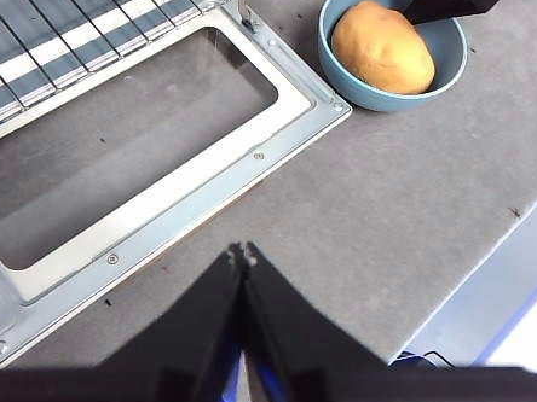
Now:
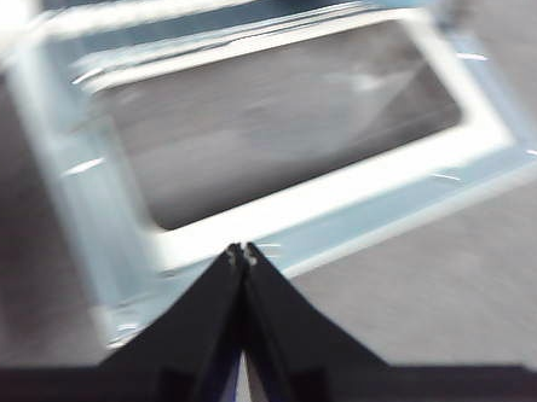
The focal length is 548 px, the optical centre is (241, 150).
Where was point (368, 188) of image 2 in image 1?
[183, 187]
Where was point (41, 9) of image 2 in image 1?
out of view
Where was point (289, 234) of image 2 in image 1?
[121, 242]
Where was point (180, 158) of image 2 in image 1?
[37, 201]
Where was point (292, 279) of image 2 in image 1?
[148, 272]
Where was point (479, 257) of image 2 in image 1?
[302, 209]
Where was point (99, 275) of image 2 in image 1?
out of view
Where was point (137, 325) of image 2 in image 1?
[5, 348]
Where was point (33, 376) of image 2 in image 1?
on the gripper
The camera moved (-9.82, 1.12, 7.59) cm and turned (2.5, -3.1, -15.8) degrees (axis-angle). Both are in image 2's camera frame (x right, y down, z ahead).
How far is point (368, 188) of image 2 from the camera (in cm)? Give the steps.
Match in image 1: (183, 187)
Lens distortion: small
With the camera's turn undone = (183, 187) rotated by (-2.5, 3.1, 15.8) degrees = (201, 197)
Shift in x = 201 - 368 = -167 px
Pixels from centre = 201 - 241 = -40 px
Depth = (focal length * move right - pixels from centre * move ahead) / shift = (548 * (-9.82) - (-40) * 7.59) / (-167) = (-5381.36 - (-303.6)) / (-167) = -5077.76 / (-167) = 30.4 cm
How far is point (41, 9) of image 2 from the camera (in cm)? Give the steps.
Match in image 1: out of view, so can't triangulate
Estimated depth ≈ 27.8 cm
